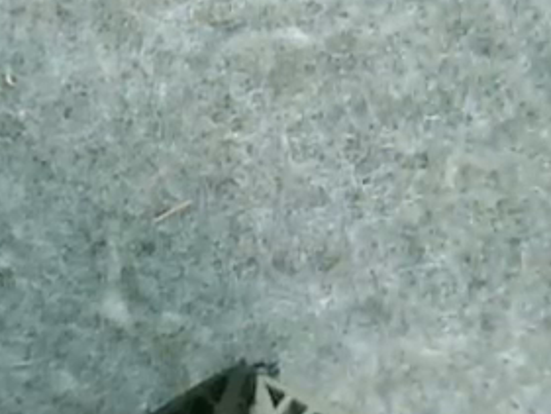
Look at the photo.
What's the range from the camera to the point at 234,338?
136 mm.

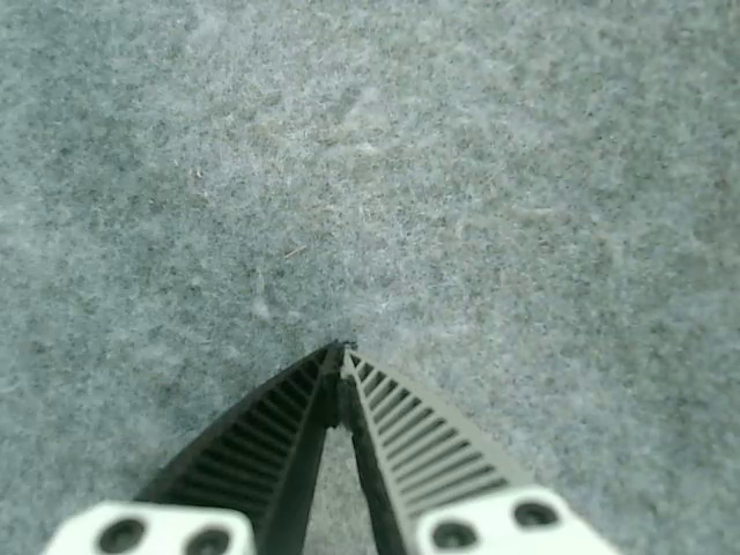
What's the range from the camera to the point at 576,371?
134 mm.

